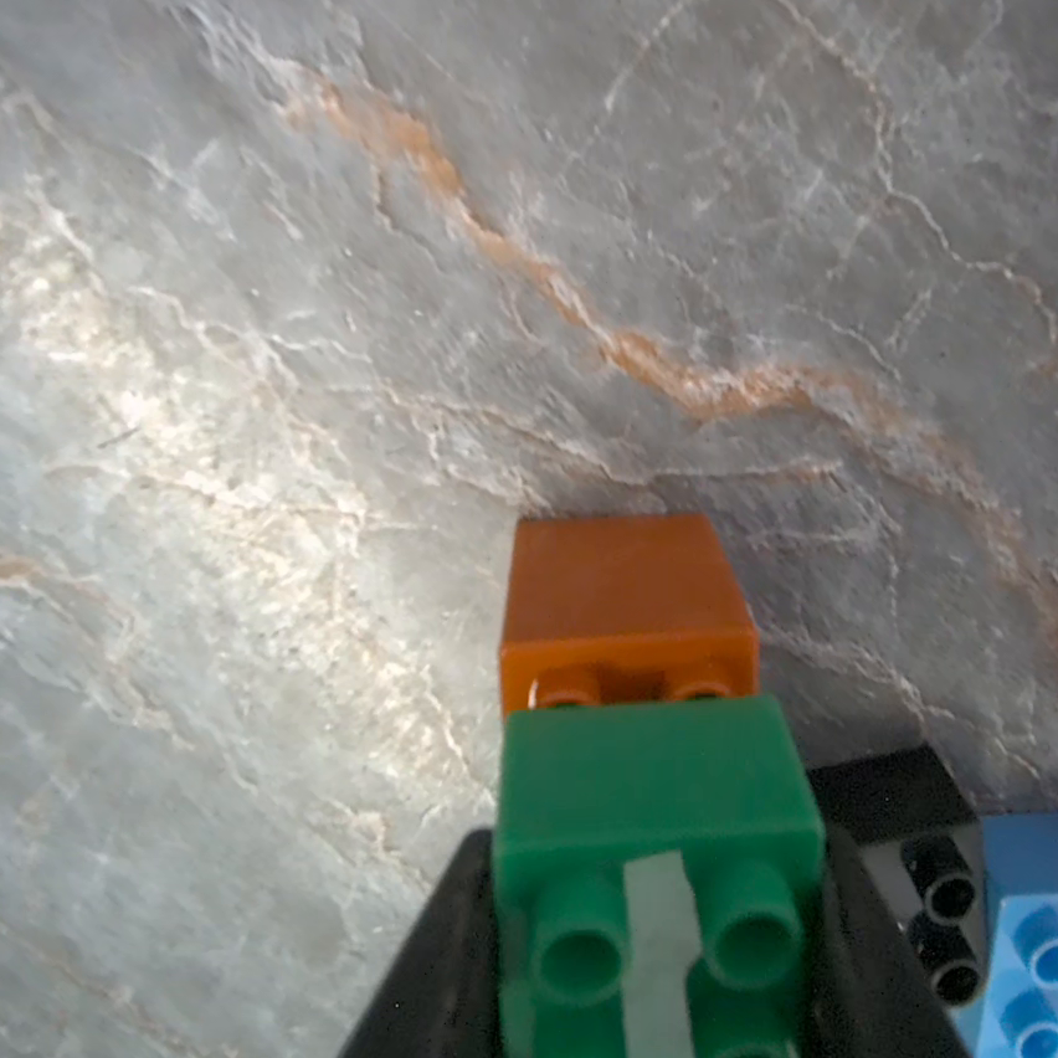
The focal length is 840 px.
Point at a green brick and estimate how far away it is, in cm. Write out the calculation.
Pixel: (664, 776)
Endpoints: (502, 936), (805, 936)
Span in the image = 805 - 502 = 303 px
True span ~ 2.7 cm
Depth = focal length * true span / span in the image = 840 * 2.7 / 303 = 7.5 cm
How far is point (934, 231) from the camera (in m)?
0.131
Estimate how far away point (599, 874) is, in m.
0.071
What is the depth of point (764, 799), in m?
0.075
